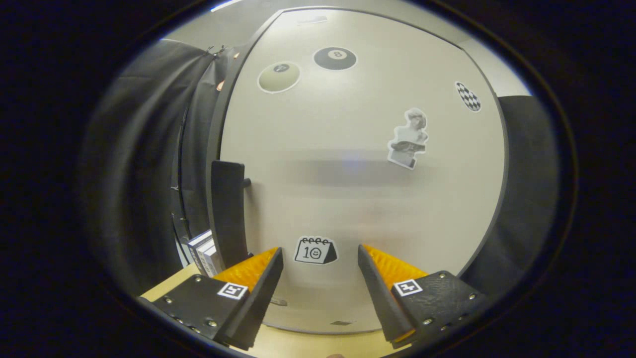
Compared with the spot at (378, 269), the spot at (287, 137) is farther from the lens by 32 mm.
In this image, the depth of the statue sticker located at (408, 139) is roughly 119 mm.
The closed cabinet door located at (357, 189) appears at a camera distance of 128 mm.
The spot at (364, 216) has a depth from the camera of 130 mm.
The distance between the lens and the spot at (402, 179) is 124 mm.
